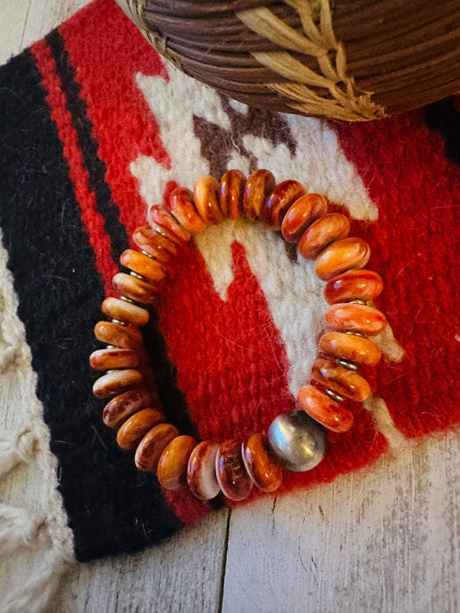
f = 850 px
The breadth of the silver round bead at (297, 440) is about 16 millimeters.
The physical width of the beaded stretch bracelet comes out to 72 millimeters.
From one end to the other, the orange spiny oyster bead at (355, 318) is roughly 16 millimeters.
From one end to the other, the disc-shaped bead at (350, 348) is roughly 16 millimeters.
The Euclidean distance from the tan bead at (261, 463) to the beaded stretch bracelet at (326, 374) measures 28 millimeters.
